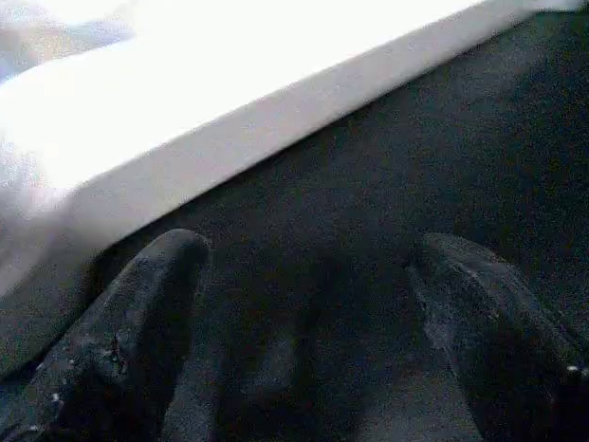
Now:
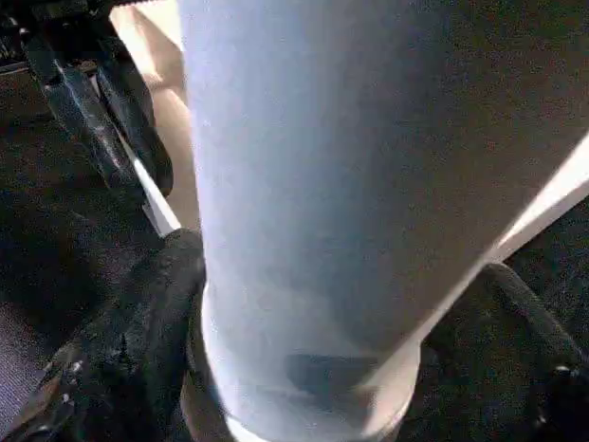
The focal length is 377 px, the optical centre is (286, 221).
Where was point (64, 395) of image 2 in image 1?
on the gripper
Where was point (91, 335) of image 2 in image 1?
on the gripper
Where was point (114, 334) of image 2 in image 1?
on the gripper
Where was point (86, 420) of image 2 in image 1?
on the gripper
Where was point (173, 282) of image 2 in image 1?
on the gripper
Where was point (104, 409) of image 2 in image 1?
on the gripper
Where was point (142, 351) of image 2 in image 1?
on the gripper
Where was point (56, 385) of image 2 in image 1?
on the gripper
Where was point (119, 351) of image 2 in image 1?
on the gripper
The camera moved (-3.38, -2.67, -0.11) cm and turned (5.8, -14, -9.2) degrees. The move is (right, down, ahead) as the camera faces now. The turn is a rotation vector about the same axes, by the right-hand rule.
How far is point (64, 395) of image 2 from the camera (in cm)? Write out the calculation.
Same point in image 1: it moves with the camera, so can't triangulate
Depth by eye ≈ 5.8 cm
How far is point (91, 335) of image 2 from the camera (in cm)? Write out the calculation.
Same point in image 1: it moves with the camera, so can't triangulate
Depth by eye ≈ 6.8 cm
